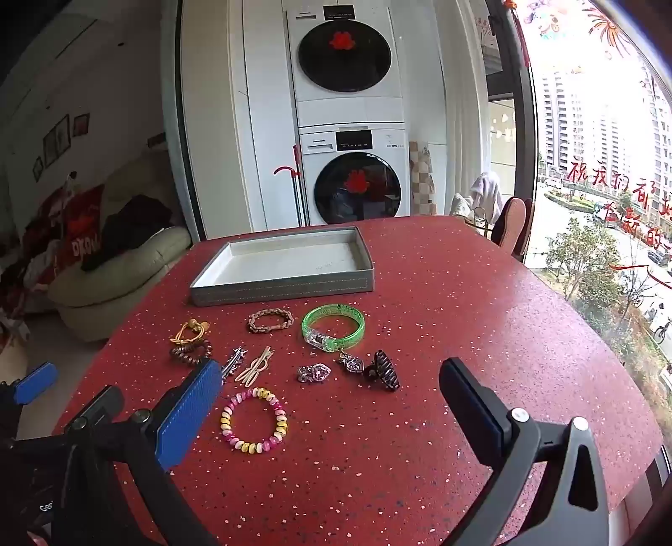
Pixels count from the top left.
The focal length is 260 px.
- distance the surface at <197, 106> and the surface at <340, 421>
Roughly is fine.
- 132 centimetres.
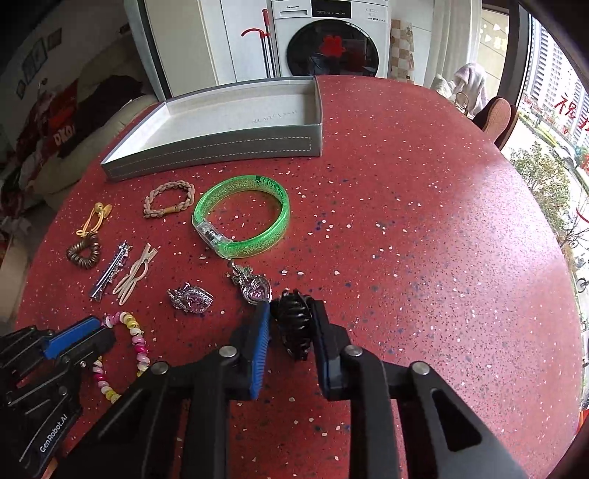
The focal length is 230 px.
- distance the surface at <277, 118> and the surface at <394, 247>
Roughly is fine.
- 22 centimetres.
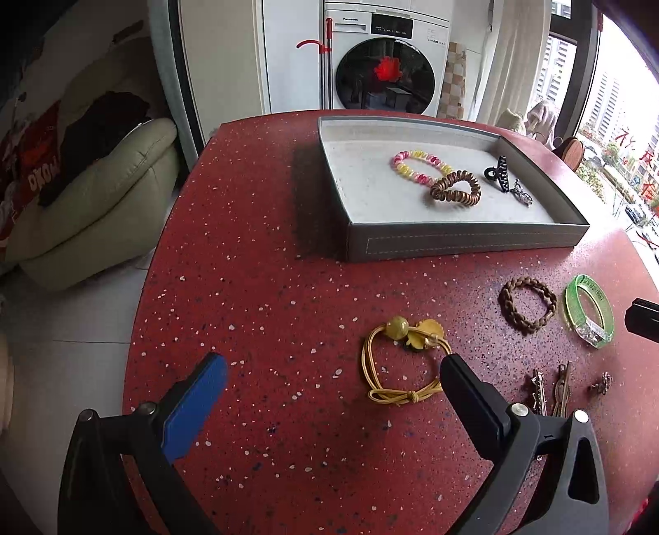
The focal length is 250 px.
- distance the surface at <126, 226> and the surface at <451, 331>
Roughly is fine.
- 94 centimetres.
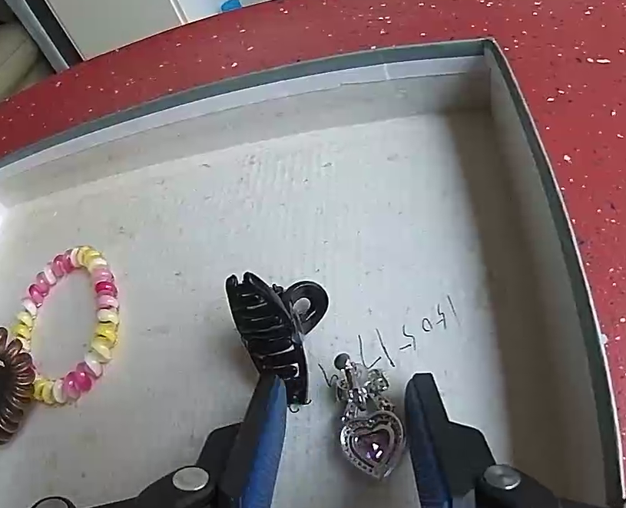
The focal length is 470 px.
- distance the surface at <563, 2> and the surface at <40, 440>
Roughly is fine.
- 35 centimetres.
